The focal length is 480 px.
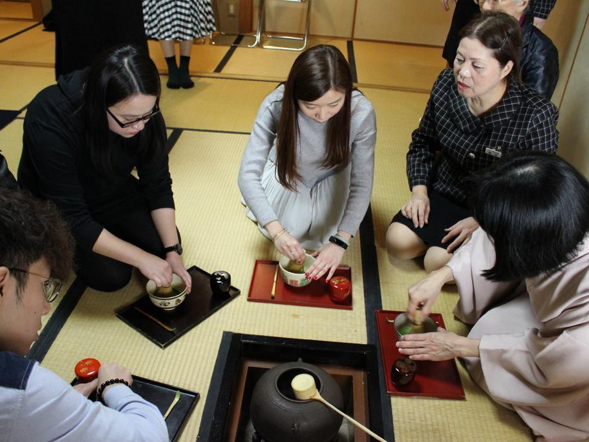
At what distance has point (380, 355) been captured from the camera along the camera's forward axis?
5.52 feet

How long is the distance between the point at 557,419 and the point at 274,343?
884 millimetres

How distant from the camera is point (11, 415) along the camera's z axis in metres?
0.78

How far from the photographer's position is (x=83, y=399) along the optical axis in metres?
0.89

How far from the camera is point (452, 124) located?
80.5 inches

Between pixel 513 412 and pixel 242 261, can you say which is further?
pixel 242 261

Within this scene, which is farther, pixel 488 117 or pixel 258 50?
pixel 258 50

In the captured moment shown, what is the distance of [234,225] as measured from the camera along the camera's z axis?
2.30 m

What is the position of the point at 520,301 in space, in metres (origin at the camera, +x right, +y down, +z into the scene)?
(0.76, 0.27, 1.61)

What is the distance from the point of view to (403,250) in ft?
6.89

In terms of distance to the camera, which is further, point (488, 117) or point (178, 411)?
point (488, 117)

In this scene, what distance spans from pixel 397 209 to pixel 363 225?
25 cm

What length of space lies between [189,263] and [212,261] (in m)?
0.10

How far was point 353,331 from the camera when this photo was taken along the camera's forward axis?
1.78 m

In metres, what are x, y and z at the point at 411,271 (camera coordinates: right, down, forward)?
(0.51, 0.22, 2.10)

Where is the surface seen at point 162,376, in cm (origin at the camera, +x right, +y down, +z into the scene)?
(-43, 51, 156)

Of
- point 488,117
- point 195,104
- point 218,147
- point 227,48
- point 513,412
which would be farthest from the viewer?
point 227,48

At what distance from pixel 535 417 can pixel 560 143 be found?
192 centimetres

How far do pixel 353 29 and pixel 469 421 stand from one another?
4712 millimetres

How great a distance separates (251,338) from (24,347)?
823mm

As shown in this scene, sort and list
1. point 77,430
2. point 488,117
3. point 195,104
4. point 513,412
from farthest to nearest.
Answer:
point 195,104
point 488,117
point 513,412
point 77,430

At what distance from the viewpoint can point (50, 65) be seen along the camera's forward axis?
4.00 m

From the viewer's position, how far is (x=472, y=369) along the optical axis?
1.62m
